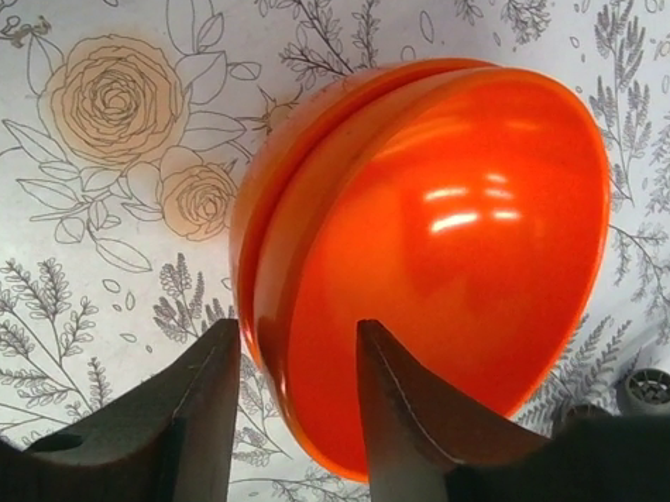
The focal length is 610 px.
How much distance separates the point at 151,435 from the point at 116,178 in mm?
125

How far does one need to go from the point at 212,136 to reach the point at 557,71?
0.465 feet

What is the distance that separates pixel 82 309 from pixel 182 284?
0.03 m

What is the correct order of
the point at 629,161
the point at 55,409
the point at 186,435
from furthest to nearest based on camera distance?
the point at 629,161 > the point at 55,409 > the point at 186,435

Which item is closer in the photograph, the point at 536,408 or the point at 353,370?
the point at 353,370

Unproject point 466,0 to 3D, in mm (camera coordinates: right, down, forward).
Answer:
(45, -87, 211)

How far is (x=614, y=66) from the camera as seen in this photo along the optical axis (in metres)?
0.26

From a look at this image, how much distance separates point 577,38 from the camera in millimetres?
240

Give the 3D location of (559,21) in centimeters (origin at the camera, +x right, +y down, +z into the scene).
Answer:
(8.5, -8.7, 23.3)

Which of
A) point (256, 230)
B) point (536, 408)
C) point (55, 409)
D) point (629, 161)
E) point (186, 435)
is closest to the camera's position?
point (186, 435)

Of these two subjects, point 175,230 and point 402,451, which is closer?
point 402,451

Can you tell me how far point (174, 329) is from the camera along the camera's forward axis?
214 mm

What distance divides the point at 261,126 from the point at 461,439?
0.14 meters

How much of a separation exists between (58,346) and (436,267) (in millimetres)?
128

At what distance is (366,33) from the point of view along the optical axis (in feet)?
0.66

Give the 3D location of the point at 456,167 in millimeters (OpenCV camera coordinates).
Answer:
(37, -26, 190)

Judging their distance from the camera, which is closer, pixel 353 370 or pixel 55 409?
pixel 353 370

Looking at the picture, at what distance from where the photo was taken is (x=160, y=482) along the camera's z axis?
0.217 feet

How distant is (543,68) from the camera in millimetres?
239

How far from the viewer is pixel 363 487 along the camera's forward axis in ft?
0.98

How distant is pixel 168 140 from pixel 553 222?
124 millimetres

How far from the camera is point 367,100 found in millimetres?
148

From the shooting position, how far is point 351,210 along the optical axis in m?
0.19
